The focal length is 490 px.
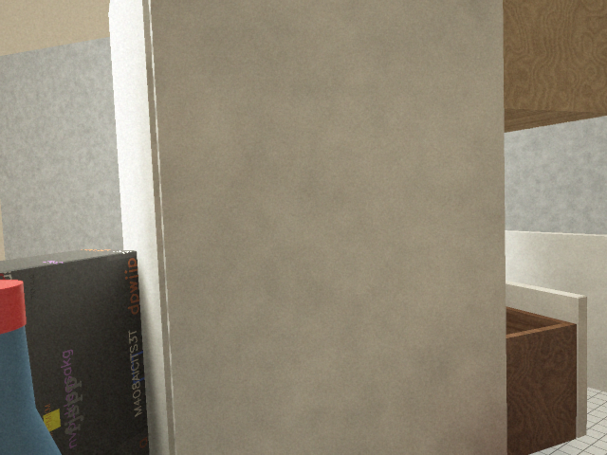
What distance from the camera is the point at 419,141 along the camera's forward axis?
35.4 centimetres

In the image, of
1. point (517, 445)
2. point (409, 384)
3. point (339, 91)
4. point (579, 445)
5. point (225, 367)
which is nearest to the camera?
point (225, 367)

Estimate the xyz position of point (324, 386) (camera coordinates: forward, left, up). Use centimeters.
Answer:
(33.3, -1.5, -10.8)

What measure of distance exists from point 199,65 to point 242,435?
0.754 ft

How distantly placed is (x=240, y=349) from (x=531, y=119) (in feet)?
1.250

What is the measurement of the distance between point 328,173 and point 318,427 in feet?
0.565

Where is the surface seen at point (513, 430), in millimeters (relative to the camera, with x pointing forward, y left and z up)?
(440, -189, -183)

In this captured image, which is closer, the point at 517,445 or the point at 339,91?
the point at 339,91

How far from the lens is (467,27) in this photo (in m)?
0.366

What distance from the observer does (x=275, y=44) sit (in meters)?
0.307

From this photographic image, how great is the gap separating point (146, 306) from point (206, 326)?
3.92 inches

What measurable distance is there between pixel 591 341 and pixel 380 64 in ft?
1.777

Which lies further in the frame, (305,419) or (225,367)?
(305,419)

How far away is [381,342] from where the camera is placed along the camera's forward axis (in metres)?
0.349

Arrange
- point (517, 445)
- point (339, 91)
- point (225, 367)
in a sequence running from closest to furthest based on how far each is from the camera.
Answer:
1. point (225, 367)
2. point (339, 91)
3. point (517, 445)

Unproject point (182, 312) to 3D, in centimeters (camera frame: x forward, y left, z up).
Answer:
(29.2, 7.2, -5.1)

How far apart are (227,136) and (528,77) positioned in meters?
0.285

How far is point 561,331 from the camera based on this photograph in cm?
45.8

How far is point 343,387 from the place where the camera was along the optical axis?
0.339m

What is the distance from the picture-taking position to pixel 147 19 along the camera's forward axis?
28.3 cm

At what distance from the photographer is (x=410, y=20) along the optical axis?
0.346 m

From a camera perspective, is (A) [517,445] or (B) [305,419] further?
(A) [517,445]

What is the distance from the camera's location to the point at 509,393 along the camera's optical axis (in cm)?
43.6
